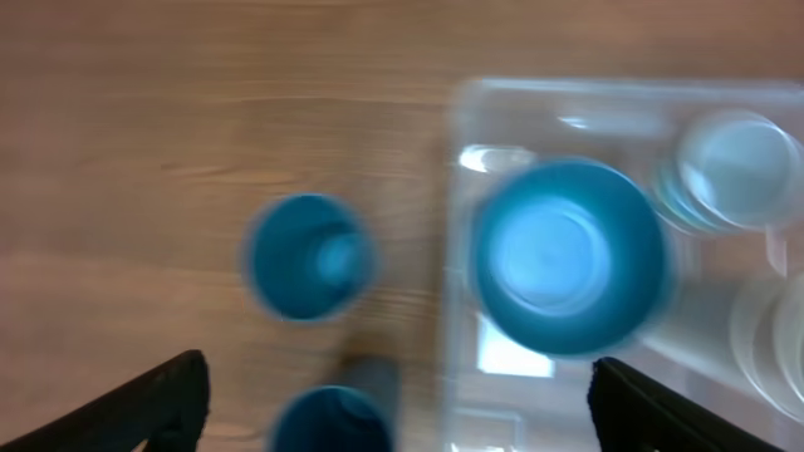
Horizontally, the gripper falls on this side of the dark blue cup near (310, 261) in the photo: right
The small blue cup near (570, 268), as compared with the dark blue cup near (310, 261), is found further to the right in the image.
